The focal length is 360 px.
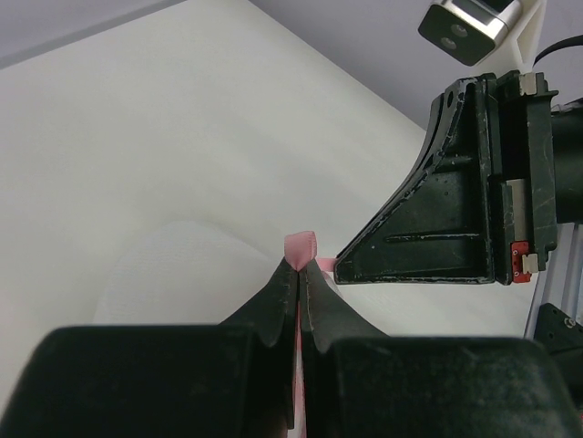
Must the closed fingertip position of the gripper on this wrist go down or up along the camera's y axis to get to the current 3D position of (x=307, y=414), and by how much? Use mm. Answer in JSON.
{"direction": "down", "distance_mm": 18}

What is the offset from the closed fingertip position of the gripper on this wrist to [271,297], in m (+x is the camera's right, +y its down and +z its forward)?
(-0.008, 0.002, -0.052)

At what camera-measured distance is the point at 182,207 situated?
0.40 metres

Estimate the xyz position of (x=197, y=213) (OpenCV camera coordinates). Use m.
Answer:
(-0.111, -0.007, 0.400)

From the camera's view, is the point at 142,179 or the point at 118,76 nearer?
the point at 142,179

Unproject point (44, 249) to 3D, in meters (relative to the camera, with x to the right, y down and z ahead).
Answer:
(-0.238, 0.028, 0.332)

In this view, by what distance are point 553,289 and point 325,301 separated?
558 millimetres

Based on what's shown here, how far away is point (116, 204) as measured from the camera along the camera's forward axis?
37.5 cm

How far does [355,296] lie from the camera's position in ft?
1.34

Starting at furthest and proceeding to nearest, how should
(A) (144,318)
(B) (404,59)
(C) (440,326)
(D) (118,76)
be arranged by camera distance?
(B) (404,59) > (D) (118,76) > (C) (440,326) > (A) (144,318)

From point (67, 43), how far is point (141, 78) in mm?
109

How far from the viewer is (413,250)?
0.19 meters

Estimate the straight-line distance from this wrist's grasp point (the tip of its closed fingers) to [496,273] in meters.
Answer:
0.10

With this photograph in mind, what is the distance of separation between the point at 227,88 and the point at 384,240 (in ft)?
1.33

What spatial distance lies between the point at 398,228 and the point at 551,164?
0.245 feet

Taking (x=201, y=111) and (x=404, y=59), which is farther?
(x=404, y=59)

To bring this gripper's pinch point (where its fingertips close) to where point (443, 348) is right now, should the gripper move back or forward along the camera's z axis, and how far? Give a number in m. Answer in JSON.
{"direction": "back", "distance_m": 0.117}

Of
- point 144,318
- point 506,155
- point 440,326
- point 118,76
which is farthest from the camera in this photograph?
point 118,76

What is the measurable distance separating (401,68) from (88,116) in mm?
486

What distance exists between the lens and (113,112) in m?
0.43

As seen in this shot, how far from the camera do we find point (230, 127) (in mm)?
478

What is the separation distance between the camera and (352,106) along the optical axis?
58.1 centimetres

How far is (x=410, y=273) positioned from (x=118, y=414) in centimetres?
18.0

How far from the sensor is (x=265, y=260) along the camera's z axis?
15.61 inches

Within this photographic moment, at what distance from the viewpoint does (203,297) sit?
358 mm

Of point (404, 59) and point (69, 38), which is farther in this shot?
point (404, 59)

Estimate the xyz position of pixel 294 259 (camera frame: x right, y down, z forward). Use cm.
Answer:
(-0.1, 1.5, 13.3)
